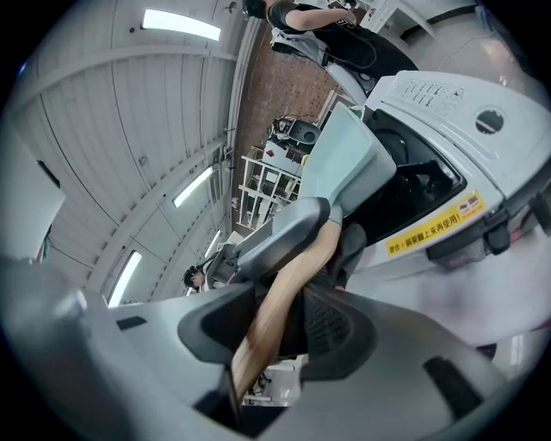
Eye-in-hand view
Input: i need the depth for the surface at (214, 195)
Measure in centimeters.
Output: approx. 382.8 cm
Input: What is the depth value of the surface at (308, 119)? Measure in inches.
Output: approx. 93.9 in
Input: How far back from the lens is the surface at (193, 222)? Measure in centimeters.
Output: approx. 350.5 cm
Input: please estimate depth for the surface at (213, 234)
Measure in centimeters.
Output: approx. 484.9 cm
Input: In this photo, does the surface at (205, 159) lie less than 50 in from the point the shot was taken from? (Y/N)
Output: N
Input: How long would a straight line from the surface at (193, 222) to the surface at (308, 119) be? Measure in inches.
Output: approx. 162.1 in
